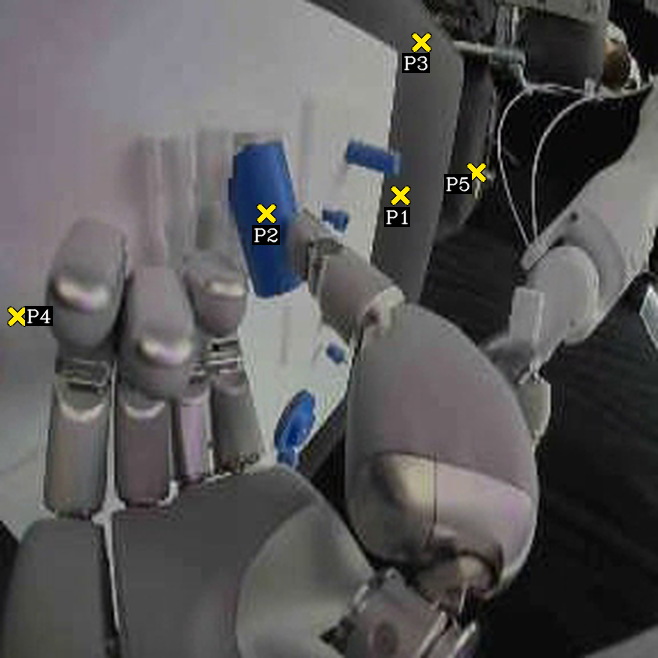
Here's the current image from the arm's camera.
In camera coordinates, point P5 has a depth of fifty inches.
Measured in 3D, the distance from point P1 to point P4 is sixteen inches.
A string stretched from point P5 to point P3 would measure forty-five inches.
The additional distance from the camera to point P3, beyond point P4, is nine inches.
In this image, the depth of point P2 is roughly five inches.
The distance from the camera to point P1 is fifteen inches.
